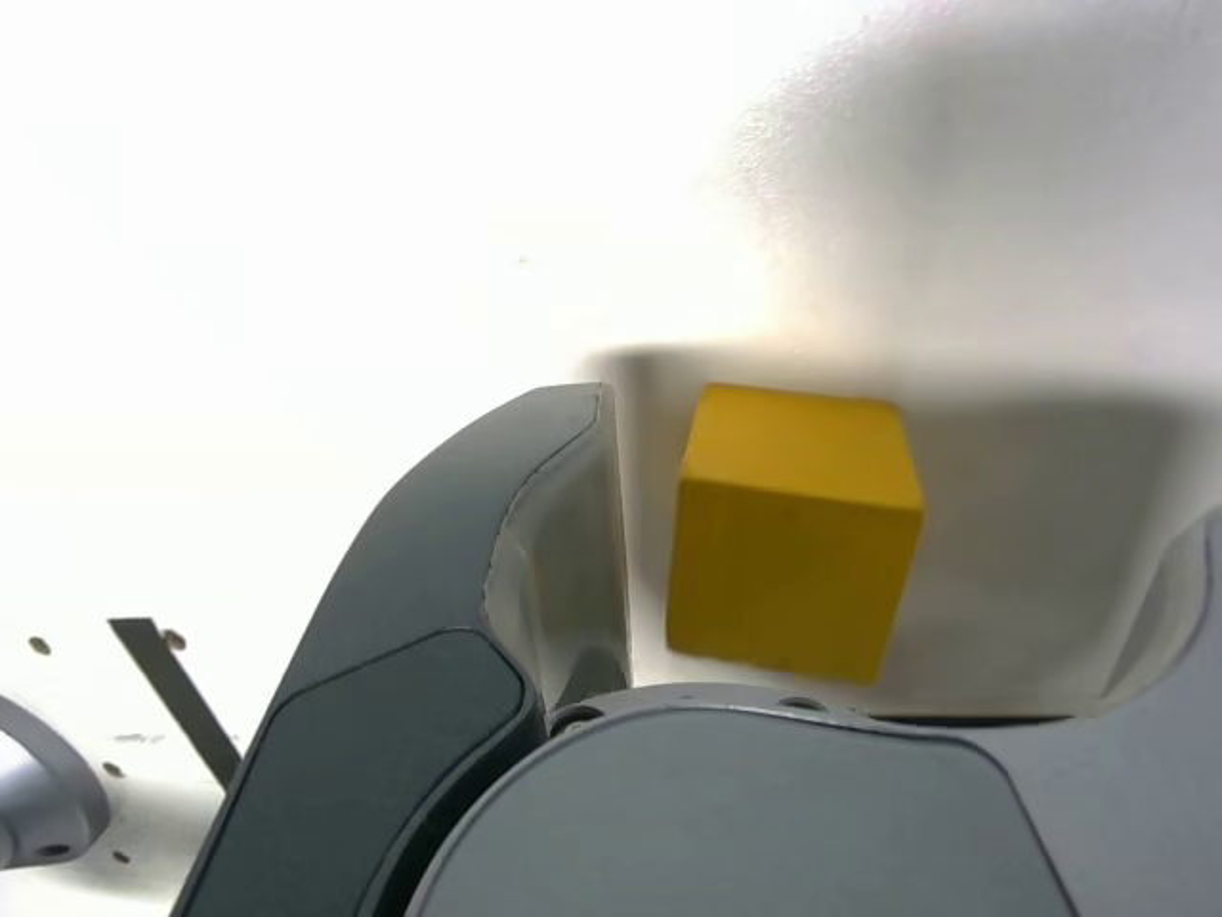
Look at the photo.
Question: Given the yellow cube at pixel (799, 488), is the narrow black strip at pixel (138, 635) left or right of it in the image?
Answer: left

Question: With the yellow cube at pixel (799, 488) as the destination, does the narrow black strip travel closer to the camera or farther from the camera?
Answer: closer

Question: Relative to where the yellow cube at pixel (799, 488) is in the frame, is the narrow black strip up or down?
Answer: down

